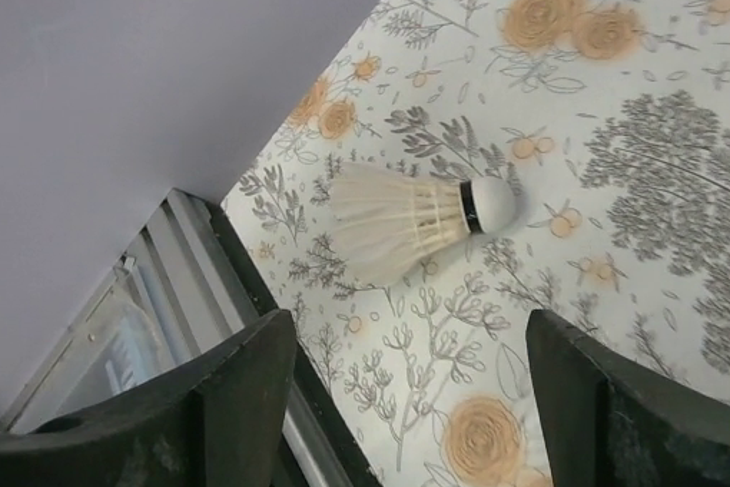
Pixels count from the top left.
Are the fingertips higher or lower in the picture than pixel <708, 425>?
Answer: Higher
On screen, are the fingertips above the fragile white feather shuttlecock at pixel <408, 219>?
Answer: No
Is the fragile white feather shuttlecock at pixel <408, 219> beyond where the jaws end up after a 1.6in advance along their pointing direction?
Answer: Yes
